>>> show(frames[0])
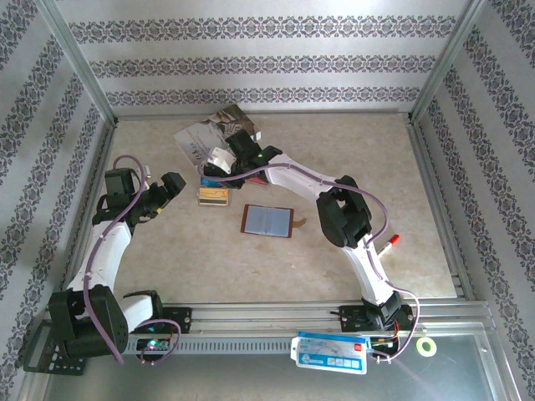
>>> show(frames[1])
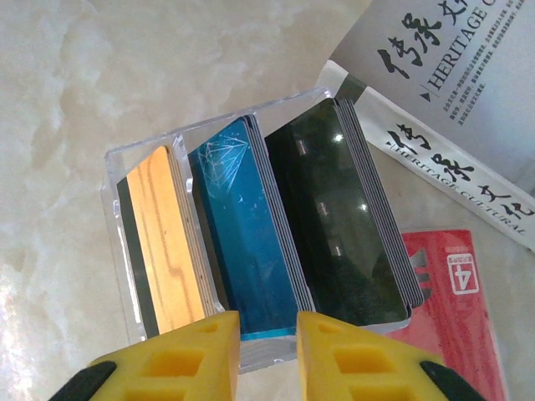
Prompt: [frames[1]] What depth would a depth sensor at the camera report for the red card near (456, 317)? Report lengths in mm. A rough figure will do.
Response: 179

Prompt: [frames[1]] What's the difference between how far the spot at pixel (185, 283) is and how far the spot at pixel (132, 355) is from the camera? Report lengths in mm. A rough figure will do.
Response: 69

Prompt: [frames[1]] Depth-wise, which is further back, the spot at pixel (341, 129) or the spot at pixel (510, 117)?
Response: spot at pixel (510, 117)

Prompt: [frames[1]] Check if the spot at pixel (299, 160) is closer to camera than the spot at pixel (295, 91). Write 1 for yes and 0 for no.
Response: 1

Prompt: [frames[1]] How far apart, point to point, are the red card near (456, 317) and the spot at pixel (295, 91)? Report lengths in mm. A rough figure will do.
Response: 163

